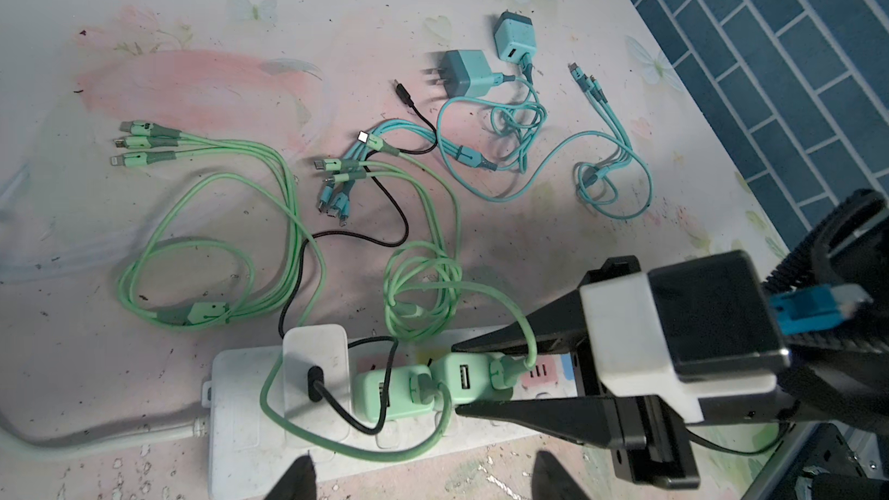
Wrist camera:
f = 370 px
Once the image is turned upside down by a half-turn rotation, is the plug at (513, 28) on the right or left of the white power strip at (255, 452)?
Left
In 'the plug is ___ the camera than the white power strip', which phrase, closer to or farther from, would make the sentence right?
Farther from
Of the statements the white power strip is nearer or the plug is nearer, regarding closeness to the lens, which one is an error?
The plug is nearer
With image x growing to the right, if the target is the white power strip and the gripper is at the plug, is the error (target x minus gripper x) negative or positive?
Negative
